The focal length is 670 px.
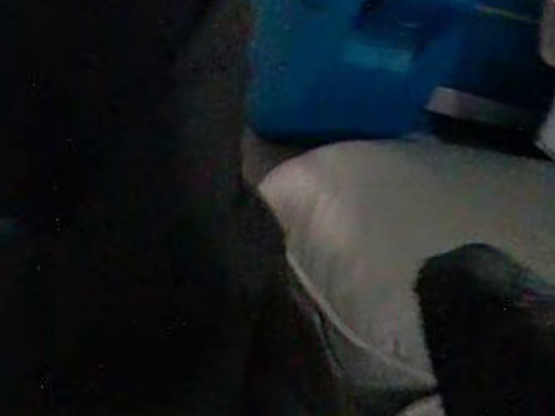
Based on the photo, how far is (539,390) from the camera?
7.3cm

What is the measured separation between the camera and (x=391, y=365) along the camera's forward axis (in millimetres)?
365

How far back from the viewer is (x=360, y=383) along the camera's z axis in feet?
1.227

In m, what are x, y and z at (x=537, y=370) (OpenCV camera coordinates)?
(0.027, 0.017, 0.074)

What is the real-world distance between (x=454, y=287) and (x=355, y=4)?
17.00 inches

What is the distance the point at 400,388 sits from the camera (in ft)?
1.175

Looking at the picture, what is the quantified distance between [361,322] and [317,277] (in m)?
0.050

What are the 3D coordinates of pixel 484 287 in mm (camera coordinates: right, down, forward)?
(26, 10, 88)

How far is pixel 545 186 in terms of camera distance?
49.9 cm

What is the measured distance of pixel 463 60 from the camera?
530mm

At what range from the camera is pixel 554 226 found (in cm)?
46.4

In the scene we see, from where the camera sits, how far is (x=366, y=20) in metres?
0.502

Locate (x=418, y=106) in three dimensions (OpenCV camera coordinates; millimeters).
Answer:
(109, -78, 556)

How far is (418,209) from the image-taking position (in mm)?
450

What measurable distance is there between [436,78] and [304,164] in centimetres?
12.5
